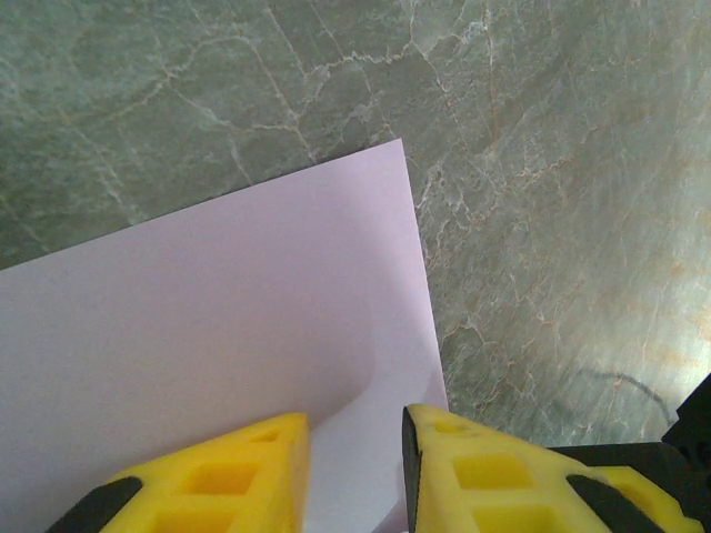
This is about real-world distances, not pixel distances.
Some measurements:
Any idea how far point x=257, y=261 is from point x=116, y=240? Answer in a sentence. The Euclidean distance from point x=257, y=261 to point x=116, y=240 measures 2.5 centimetres.
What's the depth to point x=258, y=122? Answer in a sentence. Along the camera's viewing axis, point x=258, y=122 is 8.0 centimetres out.
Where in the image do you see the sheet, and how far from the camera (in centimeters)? x=222, y=322, 8.0 centimetres
